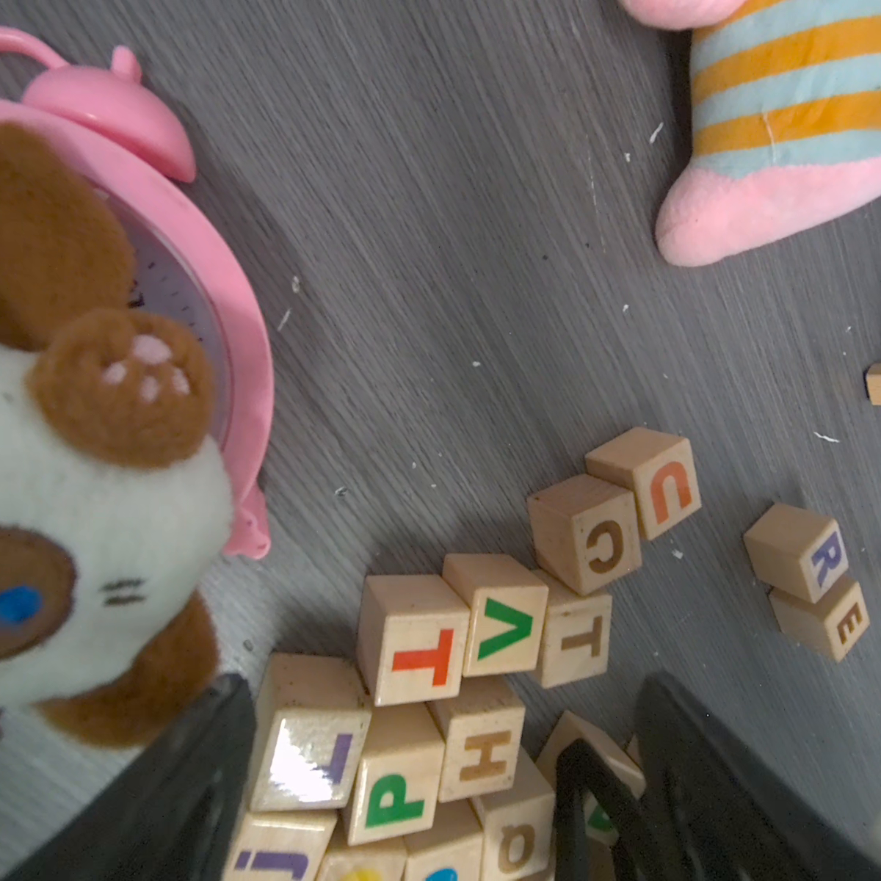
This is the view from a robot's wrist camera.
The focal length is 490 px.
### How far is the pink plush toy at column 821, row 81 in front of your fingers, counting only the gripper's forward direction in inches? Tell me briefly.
Around 4 inches to go.

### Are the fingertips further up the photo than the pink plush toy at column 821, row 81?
No.

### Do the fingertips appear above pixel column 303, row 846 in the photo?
Yes.

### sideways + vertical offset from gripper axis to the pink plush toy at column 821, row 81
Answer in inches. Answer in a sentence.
The gripper should go 5 inches to the right and 4 inches up.

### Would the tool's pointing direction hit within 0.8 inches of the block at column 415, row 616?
No.

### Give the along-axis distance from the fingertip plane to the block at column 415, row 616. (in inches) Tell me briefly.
2 inches ahead.

